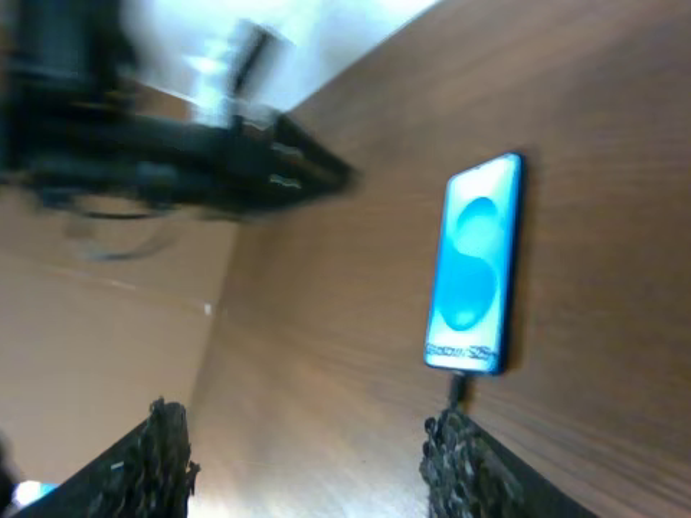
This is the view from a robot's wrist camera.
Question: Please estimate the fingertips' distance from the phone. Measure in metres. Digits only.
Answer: 0.265

